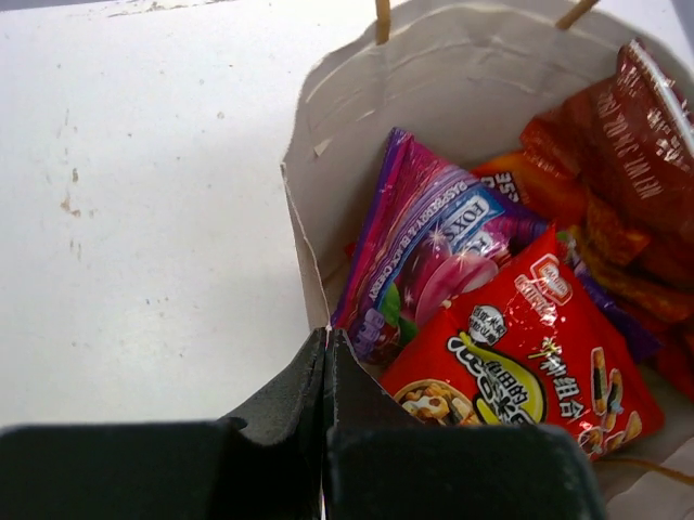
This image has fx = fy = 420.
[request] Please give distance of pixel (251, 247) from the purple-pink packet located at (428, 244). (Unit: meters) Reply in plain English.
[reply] Estimated: 0.282m.
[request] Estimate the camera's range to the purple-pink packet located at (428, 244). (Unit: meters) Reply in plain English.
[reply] 0.203m from the camera.
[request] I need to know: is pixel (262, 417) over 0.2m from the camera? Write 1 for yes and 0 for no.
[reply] 0
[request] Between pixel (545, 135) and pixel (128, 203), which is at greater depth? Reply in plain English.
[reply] It's pixel (128, 203).
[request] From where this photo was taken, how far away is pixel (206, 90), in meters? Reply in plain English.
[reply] That's 0.470m.
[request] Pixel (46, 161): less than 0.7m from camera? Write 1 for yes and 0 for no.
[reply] 1
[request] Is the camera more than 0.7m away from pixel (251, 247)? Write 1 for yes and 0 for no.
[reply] 0
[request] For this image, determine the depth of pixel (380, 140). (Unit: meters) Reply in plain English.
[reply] Close to 0.223m.
